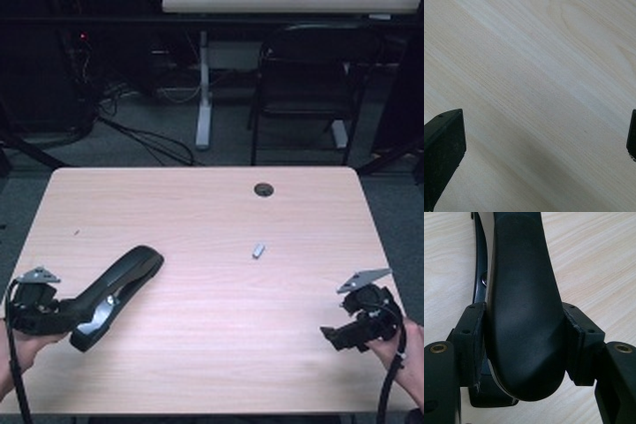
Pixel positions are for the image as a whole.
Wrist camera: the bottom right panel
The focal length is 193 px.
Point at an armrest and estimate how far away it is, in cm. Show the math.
Location: (524, 314)
Edges: (487, 306), (562, 306)
Apparent span = 562 - 487 = 75 px
Real span ≈ 3.7 cm
Depth = focal length · real span / apparent span = 193 · 3.7 / 75 = 9.5 cm
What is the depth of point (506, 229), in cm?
11.2
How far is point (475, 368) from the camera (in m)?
0.082
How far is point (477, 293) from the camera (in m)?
0.185
